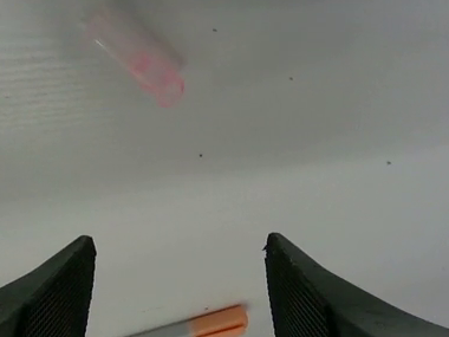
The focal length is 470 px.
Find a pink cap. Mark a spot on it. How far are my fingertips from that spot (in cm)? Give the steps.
Where the fingertips would meet: pixel (176, 243), depth ≈ 14.9 cm
Pink cap: pixel (137, 57), depth ≈ 15.5 cm
Forward = object depth − fingertip depth = 15.5 − 14.9 = 0.6 cm
Right of the fingertips ≈ -1.3 cm
Down from the fingertips ≈ -6.1 cm
Total distance = √(forward² + right² + down²) = √(0.6² + (-1.3)² + (-6.1)²) = 6.3 cm
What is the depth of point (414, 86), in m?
0.20
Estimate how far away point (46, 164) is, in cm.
18.8
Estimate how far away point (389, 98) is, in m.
0.20
